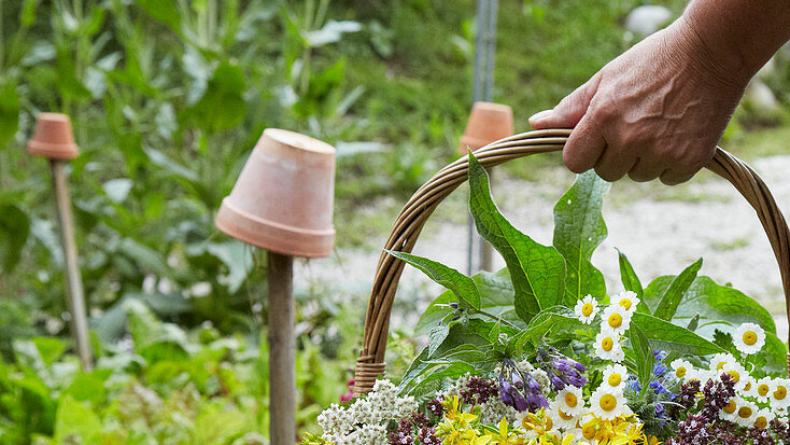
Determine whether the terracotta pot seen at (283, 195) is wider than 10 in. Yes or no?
no

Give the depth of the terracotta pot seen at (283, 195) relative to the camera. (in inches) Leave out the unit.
57.9

